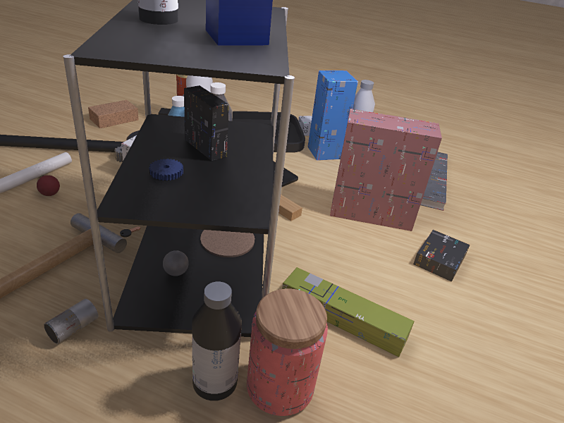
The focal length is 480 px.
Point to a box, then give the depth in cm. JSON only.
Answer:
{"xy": [206, 122], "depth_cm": 67.1}

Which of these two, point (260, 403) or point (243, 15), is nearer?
point (243, 15)

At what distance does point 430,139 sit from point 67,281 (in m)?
0.637

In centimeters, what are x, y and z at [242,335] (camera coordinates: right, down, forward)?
(-5.6, 17.8, 68.4)

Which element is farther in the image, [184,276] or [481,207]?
[481,207]

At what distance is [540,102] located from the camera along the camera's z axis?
1629mm

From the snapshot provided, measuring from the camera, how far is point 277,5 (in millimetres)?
2438

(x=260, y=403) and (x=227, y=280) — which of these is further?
(x=227, y=280)

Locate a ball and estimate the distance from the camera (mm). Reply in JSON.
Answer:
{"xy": [175, 263], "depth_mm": 736}

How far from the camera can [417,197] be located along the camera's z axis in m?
0.893

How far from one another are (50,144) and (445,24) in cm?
212.3

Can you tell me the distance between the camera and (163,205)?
1.945 feet

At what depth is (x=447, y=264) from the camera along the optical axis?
821mm

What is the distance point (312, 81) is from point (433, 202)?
2.403 feet

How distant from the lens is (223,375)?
1.880 ft

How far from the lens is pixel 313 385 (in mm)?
583

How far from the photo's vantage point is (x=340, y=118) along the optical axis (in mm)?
1087

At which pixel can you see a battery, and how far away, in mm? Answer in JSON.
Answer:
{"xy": [70, 321], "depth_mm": 641}

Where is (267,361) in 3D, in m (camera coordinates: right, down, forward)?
(-0.016, 0.167, 0.535)

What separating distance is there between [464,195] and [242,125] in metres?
0.557
